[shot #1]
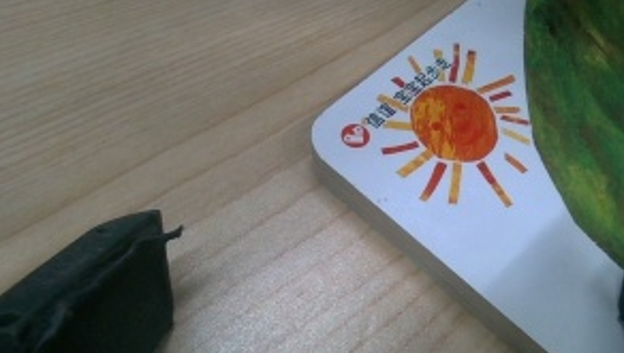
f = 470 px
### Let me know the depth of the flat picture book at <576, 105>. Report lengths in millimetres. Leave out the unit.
118

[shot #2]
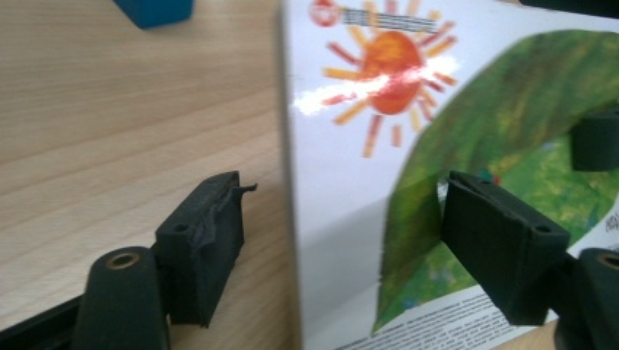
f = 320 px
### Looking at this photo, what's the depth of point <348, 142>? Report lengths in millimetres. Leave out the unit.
87

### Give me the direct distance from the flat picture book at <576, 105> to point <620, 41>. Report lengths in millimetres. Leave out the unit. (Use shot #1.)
32

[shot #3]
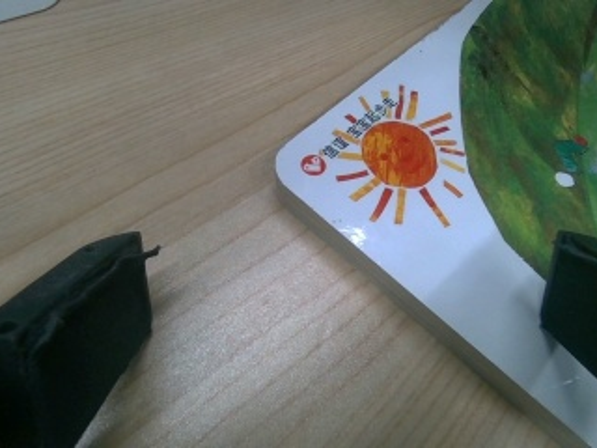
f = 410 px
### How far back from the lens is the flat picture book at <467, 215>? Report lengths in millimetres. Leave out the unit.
109

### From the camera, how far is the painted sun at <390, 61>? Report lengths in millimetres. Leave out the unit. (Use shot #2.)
90

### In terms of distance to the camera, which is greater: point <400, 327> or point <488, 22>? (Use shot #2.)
point <400, 327>

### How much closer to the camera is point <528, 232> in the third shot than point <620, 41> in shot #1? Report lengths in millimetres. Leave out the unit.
23

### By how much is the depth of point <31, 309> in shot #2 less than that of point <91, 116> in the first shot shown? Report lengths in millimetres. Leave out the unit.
36

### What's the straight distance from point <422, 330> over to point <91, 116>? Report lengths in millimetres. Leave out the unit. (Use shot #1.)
98

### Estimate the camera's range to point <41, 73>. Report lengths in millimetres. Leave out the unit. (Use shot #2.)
118

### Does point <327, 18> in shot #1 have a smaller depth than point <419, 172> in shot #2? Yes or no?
No

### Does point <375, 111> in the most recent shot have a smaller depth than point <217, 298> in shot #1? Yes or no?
No

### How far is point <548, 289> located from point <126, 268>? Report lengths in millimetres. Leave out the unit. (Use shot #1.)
82

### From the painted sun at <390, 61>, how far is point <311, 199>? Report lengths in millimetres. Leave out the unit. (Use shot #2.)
45

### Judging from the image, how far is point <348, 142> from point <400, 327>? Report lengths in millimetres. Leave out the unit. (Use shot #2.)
68

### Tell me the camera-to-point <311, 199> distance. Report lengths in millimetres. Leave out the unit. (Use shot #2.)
84

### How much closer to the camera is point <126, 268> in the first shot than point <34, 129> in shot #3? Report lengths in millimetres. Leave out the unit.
50

